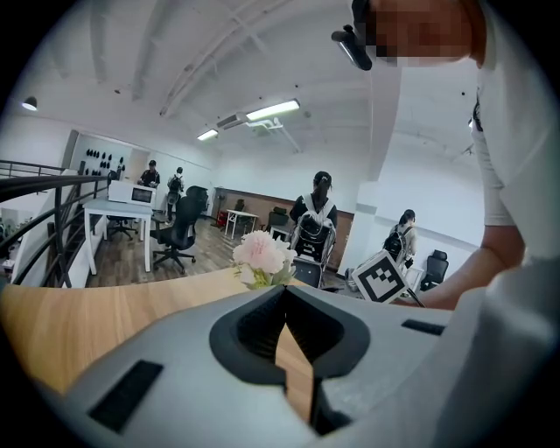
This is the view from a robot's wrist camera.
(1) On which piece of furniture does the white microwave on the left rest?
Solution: The microwave rests on a white table.
(2) What's the camera depth reading for the surface at [272, 171] (m)? Number only.
Solution: 3.71
(3) I'd like the distance from the camera to the surface at [273, 121]. [m] Number only.
Solution: 2.28
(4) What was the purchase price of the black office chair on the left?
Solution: The price of the chair cannot be determined from the photo.
(5) distance camera the flowers near [260, 255]
[m] Number only.
Solution: 0.22
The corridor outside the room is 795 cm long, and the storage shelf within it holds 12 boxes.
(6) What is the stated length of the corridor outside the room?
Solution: The corridor is stated to be 795 cm long.
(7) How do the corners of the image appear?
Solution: Dark and rounded off
